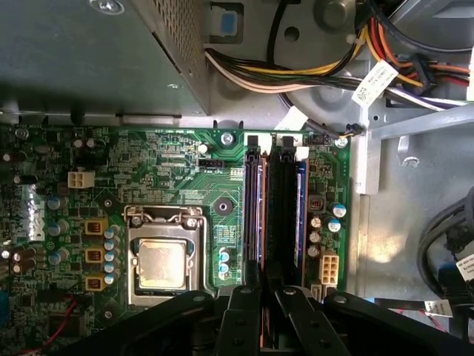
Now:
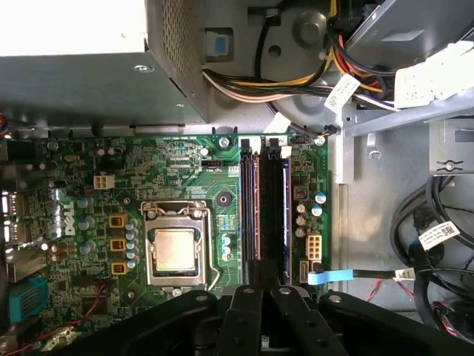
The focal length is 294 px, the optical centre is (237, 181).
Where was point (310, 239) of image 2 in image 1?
[325, 259]
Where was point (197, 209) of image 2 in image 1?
[191, 217]
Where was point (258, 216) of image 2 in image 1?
[264, 228]
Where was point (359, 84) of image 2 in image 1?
[396, 75]
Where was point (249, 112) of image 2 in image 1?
[258, 105]
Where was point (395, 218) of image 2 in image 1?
[423, 237]
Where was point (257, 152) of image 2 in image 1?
[266, 152]
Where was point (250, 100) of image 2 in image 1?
[261, 90]
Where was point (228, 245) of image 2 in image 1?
[226, 262]
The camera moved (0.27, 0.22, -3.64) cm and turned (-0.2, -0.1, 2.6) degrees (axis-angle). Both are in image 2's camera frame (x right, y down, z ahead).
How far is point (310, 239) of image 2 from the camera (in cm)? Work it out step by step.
Match in image 1: (325, 259)
Lens distortion: small
With the camera's turn undone = (325, 259) rotated by (0.2, 0.1, -2.6) degrees = (329, 254)
Disparity in x = 329 − 310 = 19 px
Pixels from centre = 329 − 237 = 92 px
Depth = (focal length × move right − pixels from centre × move ahead) / disparity = (294 × 0.27 − 92 × (-3.64)) / 19 = (79.38 − (-334.88)) / 19 = 414.26 / 19 = 21.8 cm
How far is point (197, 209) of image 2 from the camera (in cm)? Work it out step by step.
Match in image 1: (191, 217)
Lens distortion: small
With the camera's turn undone = (191, 217) rotated by (0.2, 0.1, -2.6) degrees = (193, 218)
Disparity in y = 218 − 209 = 9 px, too small to triangulate
Estimated depth ≈ 22.4 cm
